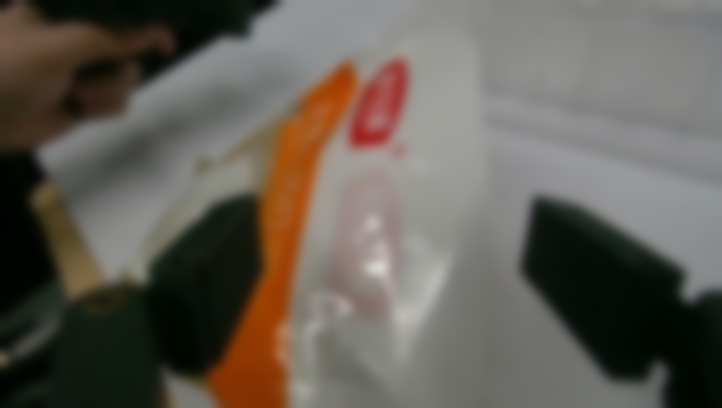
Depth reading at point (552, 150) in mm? 204 mm
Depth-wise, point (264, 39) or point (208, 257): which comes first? point (208, 257)
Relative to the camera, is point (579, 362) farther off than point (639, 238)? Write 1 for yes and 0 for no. 0
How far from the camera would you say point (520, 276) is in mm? 161 mm
